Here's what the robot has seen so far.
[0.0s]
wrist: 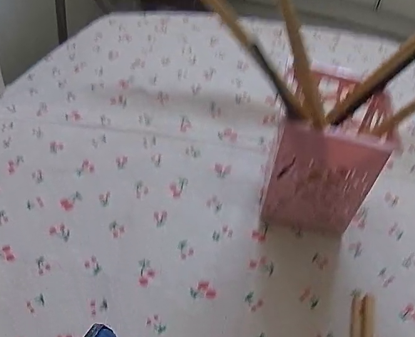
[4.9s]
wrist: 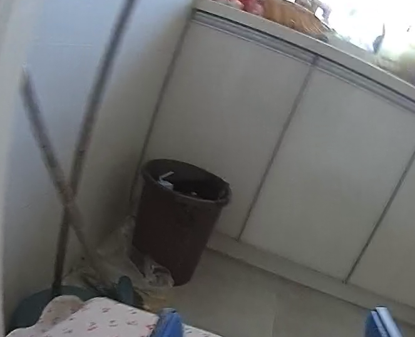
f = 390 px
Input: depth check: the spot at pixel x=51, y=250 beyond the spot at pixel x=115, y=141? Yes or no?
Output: no
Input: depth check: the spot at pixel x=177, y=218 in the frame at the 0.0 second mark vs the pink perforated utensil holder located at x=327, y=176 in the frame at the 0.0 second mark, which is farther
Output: spot at pixel x=177, y=218 in the frame at the 0.0 second mark
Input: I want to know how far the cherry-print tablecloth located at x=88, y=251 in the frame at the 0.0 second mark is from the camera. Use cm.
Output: 27
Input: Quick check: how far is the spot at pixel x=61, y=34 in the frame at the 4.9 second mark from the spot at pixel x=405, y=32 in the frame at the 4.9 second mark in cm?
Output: 122
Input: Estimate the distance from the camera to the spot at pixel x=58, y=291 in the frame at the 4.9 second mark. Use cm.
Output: 74
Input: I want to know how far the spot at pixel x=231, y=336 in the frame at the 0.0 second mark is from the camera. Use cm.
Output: 23
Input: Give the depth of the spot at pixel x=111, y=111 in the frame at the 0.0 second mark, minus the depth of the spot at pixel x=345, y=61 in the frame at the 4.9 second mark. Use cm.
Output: -69
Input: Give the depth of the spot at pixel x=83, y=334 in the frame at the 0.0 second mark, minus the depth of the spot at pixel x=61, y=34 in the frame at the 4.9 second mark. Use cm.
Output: -35
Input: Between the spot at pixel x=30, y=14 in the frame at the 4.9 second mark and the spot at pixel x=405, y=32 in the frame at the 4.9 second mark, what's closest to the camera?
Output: spot at pixel x=30, y=14 in the frame at the 4.9 second mark
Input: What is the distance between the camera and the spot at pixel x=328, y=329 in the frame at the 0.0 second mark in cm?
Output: 23
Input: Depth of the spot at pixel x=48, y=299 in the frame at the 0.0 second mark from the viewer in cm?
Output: 24
